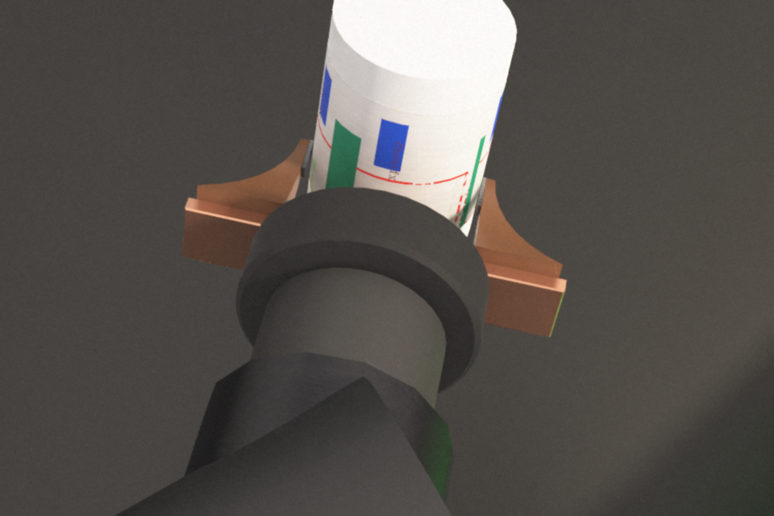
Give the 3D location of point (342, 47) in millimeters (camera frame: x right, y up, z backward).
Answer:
(-15, 70, -528)

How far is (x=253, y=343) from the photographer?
1.772 feet

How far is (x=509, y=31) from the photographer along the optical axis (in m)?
0.541

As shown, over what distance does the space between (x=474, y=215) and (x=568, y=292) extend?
0.224ft

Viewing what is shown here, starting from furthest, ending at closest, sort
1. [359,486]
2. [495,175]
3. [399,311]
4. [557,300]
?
[495,175]
[557,300]
[399,311]
[359,486]

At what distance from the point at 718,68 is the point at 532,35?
0.355 feet

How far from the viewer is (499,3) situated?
1.807ft

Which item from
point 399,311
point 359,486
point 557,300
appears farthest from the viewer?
point 557,300

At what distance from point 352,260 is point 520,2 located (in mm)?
456

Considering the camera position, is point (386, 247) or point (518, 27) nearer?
point (386, 247)

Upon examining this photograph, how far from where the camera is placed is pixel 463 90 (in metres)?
0.525

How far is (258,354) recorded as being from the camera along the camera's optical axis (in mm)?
494

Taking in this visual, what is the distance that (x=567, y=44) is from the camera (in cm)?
92.1

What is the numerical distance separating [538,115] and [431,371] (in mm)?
436

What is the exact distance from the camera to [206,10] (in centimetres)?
92.9

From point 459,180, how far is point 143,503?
177mm

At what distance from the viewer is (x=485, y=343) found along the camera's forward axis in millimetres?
884

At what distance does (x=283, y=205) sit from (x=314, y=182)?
2.32 inches

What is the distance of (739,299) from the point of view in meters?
0.887

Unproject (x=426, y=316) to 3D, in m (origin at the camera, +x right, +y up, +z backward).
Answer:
(0.012, -0.018, -0.504)

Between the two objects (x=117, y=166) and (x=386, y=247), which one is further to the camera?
(x=117, y=166)

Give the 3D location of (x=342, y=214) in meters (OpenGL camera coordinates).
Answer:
(-0.014, 0.014, -0.505)
